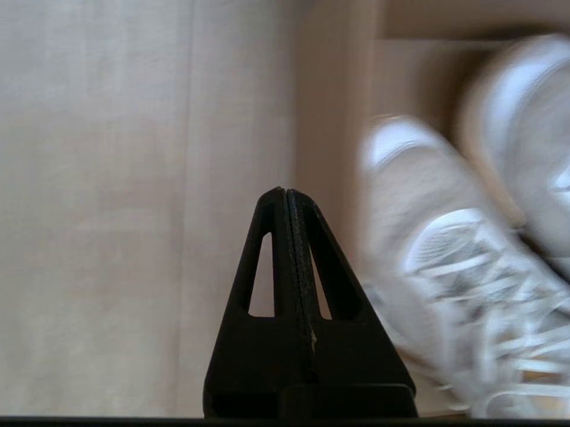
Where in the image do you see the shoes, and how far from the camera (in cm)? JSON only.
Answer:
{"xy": [466, 261], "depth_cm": 24.5}

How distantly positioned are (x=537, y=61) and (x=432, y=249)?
12.5cm

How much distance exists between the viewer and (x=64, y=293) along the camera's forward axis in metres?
0.27

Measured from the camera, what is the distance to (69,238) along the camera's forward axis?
0.880 ft

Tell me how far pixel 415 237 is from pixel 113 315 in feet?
0.74

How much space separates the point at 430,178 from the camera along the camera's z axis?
23.8 centimetres

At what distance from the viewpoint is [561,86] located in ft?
0.79

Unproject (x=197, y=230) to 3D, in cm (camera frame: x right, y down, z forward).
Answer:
(-6.6, 1.3, 28.3)

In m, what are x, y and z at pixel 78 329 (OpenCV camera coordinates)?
(-0.158, 0.089, 0.281)

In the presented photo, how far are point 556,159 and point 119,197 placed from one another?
0.942 ft

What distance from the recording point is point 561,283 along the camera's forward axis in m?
0.25

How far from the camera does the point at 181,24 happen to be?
10.13 inches

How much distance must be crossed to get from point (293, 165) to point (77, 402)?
0.829 feet

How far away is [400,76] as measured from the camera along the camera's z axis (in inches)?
11.23

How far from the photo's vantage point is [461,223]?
0.24 meters
